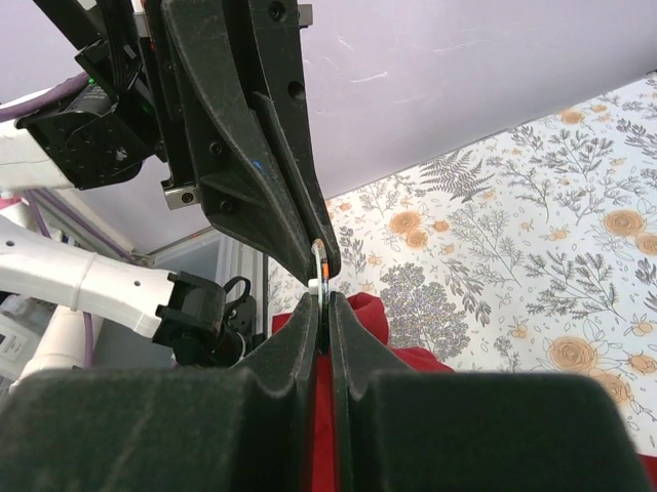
farther object (point [346, 375] | point [45, 217]): point [45, 217]
distant one of point [347, 310], point [130, 189]: point [130, 189]
point [492, 149] depth from viewpoint: 627 millimetres
point [309, 345] z distance from camera: 94 millimetres
distance point [347, 310] to point [45, 217]: 752 millimetres
distance from camera to point [230, 108]: 162 millimetres
point [309, 345] / point [492, 149] distance: 620 millimetres
